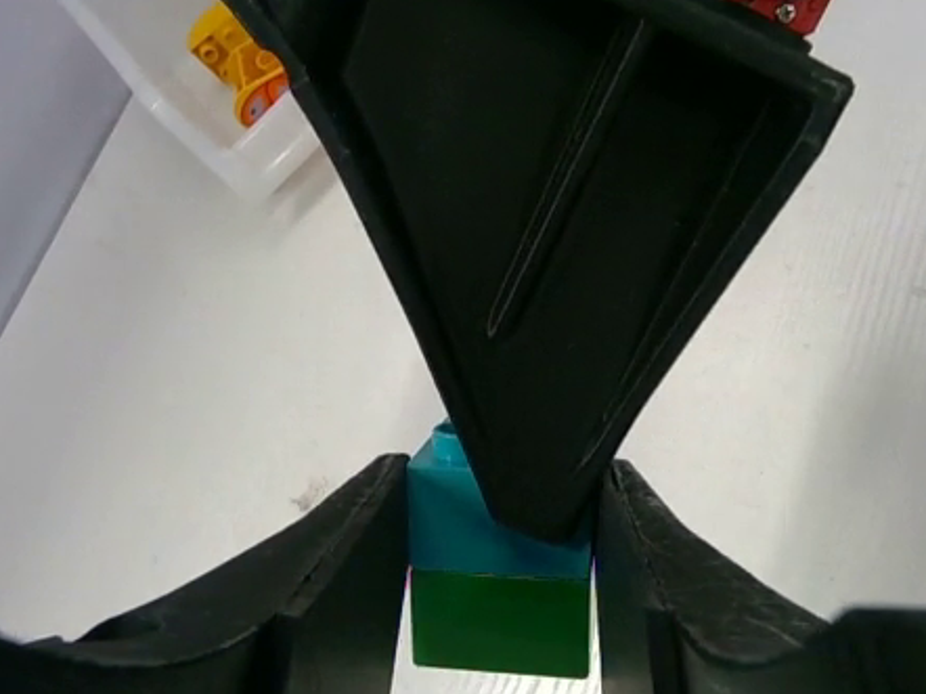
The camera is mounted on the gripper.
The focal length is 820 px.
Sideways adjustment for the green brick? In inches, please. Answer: left 0.1
